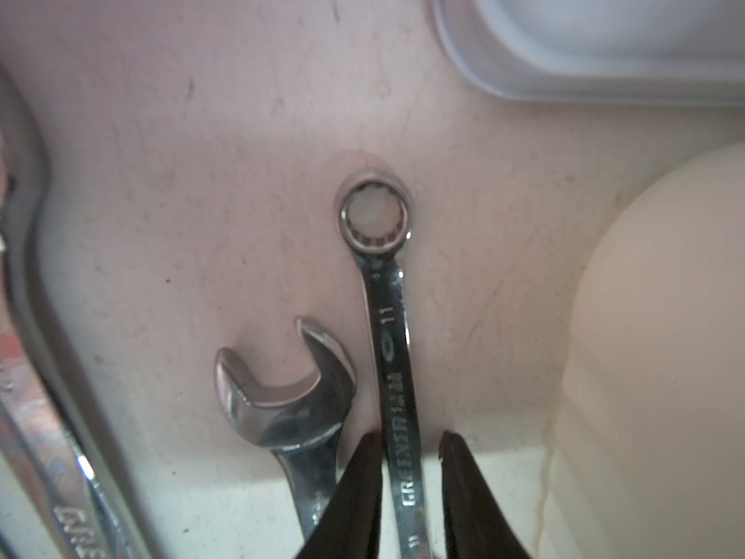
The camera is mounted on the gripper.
- Estimate how far from the lens the small wrench seen at (394, 357) is. Answer in cm. Answer in JSON.
- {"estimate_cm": 8.5}
- aligned with the small wrench seen at (394, 357) within 1.8 cm? Answer in JSON.
- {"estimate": false}
